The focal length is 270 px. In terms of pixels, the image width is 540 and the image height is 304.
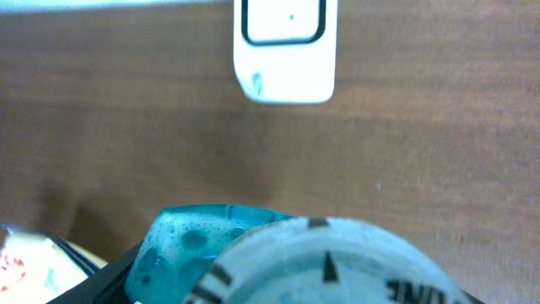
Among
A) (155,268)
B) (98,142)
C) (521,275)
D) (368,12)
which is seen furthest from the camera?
(98,142)

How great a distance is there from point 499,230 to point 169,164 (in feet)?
1.020

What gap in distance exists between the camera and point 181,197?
0.945 feet

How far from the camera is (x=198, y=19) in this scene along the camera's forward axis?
0.343 meters

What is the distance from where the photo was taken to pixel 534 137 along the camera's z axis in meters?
0.230

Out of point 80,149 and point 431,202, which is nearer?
point 431,202

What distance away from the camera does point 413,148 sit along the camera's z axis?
0.816ft

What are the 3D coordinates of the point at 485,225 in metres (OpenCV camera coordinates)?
(0.178, 0.061, 0.222)

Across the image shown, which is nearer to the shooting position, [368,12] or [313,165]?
[313,165]

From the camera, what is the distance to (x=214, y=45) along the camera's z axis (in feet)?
1.074

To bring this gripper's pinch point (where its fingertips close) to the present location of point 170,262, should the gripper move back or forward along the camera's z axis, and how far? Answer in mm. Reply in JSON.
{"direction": "back", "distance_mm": 26}

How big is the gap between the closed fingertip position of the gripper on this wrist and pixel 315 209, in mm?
167

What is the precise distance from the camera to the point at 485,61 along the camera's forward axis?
0.253 metres

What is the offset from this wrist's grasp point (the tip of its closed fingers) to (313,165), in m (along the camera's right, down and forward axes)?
(0.045, -0.021, 0.170)

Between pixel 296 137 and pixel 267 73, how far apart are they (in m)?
0.069

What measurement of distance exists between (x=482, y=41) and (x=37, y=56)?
21.93 inches

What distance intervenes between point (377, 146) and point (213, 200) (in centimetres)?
16.8

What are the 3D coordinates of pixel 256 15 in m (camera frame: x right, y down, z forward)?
(-0.009, -0.119, 0.239)

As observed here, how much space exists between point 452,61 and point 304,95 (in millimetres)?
145

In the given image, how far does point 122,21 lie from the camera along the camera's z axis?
14.67 inches

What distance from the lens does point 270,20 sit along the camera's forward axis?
0.237 m

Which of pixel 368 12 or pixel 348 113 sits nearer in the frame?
pixel 348 113

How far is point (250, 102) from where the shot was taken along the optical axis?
29.7cm

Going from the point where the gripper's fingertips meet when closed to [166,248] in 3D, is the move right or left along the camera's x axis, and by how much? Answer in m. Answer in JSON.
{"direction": "left", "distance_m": 0.026}

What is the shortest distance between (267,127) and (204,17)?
17.3 cm

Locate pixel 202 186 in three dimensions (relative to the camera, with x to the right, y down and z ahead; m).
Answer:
(-0.068, 0.036, 0.286)

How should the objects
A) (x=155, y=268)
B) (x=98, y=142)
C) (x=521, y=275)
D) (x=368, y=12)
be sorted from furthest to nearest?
(x=98, y=142) > (x=368, y=12) > (x=521, y=275) > (x=155, y=268)
